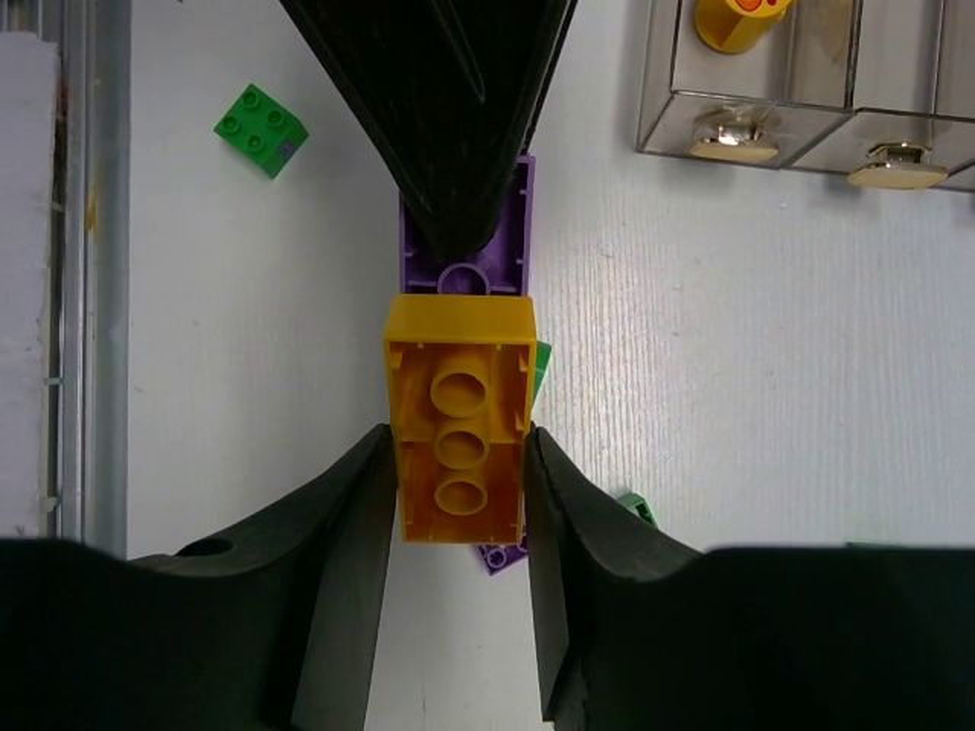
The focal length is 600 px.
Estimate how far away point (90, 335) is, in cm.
32.3
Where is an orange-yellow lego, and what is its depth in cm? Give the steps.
Pixel: (459, 349)
Edge pixels: (390, 418), (529, 418)
Size in pixels = 529 - 390 = 139 px
Real size ≈ 3.1 cm
Distance from the camera = focal length * real size / size in pixels = 600 * 3.1 / 139 = 13.4 cm
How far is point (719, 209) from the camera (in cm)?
31.9
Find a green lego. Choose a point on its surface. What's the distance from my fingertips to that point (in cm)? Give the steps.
Where the fingertips would meet: at (462, 441), depth ≈ 14.9 cm
Green lego: at (259, 125), depth ≈ 30.2 cm
Ahead = object depth - fingertip depth = 30.2 - 14.9 = 15.3 cm
Right of the fingertips ≈ -11.0 cm
Down from the fingertips ≈ -14.4 cm
Straight-line distance = sqrt(ahead^2 + right^2 + down^2) = sqrt(15.3^2 + (-11.0)^2 + (-14.4)^2) = 23.7 cm
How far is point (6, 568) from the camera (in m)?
0.033
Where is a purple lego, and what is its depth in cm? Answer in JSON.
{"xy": [495, 270], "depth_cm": 14.6}
